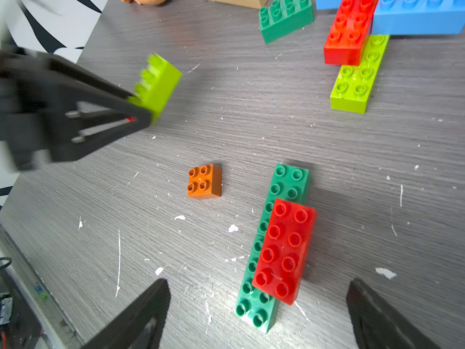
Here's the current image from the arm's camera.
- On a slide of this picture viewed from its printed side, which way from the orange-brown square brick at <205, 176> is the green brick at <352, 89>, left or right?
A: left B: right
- B
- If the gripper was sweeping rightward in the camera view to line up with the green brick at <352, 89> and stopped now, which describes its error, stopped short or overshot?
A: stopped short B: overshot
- A
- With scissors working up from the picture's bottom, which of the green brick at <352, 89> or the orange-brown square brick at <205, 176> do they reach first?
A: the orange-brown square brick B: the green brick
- A
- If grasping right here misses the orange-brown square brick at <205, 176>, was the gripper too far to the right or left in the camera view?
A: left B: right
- B
